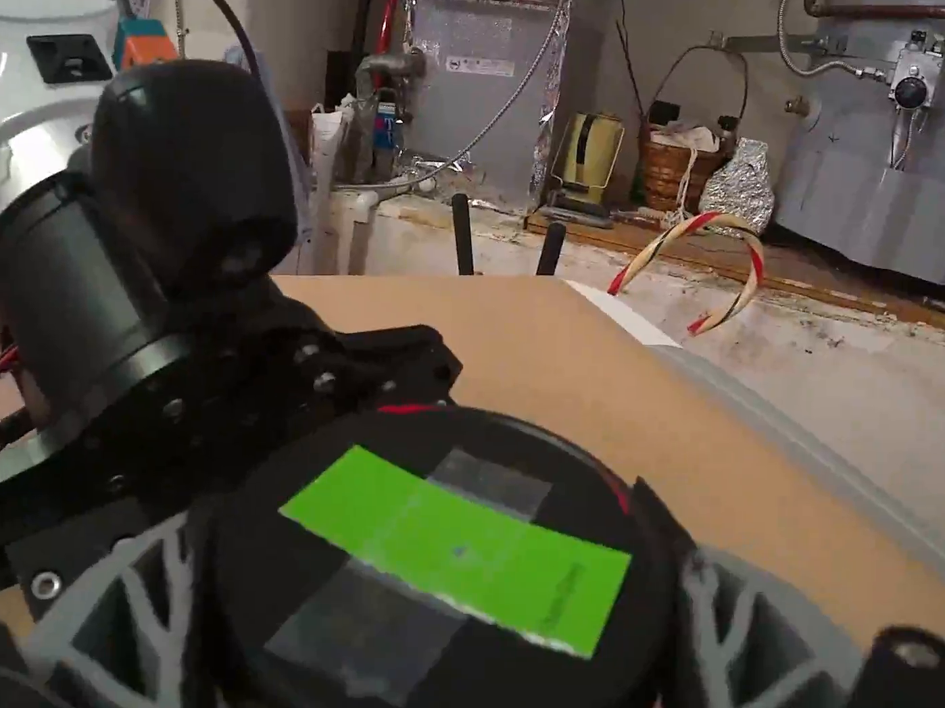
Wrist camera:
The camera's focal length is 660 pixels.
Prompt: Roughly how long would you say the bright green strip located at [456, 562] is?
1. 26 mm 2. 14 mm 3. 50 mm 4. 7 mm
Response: 3.

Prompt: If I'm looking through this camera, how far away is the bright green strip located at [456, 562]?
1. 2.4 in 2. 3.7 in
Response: 2.

